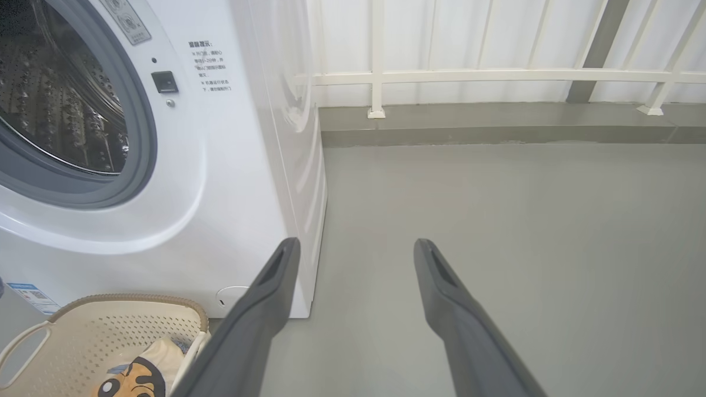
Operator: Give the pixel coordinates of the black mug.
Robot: not in view
Operator: Give me the depth of the basket.
Robot: 48.2 centimetres
Operator: Is there a white railing in this image? Return a boolean.
Robot: true
